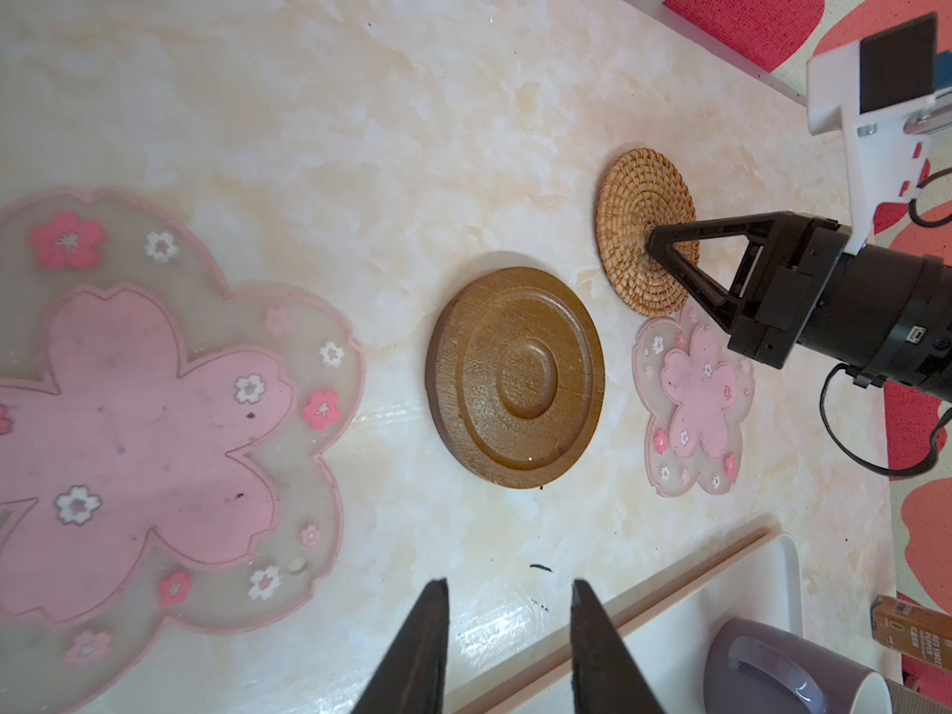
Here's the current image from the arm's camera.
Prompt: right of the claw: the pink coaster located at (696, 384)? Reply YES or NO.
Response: YES

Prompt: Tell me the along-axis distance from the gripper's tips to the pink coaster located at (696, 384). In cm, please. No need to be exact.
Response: 21

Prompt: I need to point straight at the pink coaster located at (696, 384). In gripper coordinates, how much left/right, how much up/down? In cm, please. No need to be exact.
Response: 14 to the right; 7 down

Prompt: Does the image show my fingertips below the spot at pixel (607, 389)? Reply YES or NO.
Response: YES

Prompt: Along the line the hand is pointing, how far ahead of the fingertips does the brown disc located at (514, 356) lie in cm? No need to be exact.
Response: 14

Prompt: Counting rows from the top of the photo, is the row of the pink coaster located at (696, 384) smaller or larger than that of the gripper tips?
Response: smaller

